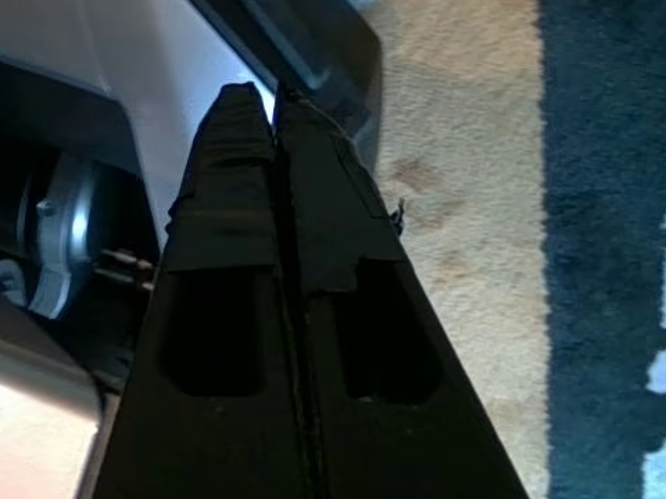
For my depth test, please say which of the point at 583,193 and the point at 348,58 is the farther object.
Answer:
The point at 583,193
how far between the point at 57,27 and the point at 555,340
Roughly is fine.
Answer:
56 centimeters
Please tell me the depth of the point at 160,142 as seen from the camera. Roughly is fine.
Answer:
41 centimeters
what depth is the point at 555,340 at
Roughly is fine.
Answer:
82 centimeters
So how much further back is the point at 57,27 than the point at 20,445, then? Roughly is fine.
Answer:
8 centimeters
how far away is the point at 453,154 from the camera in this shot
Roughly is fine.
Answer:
70 centimeters
